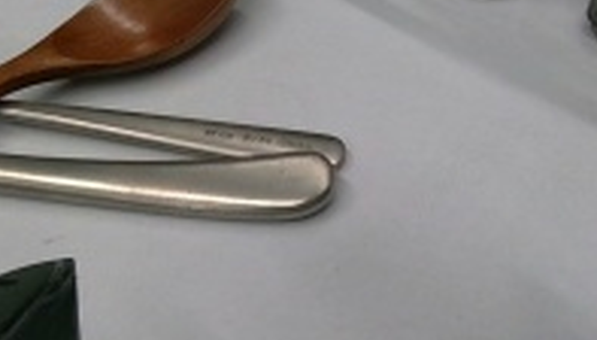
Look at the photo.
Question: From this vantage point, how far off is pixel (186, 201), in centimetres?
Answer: Roughly 16.3 centimetres

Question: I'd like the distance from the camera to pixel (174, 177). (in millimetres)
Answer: Roughly 167 millimetres

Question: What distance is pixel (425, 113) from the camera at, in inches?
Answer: Roughly 7.2 inches

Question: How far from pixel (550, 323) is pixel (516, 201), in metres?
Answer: Roughly 0.033 metres

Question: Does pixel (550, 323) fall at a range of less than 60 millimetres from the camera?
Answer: No

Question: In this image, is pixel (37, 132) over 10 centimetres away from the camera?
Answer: Yes

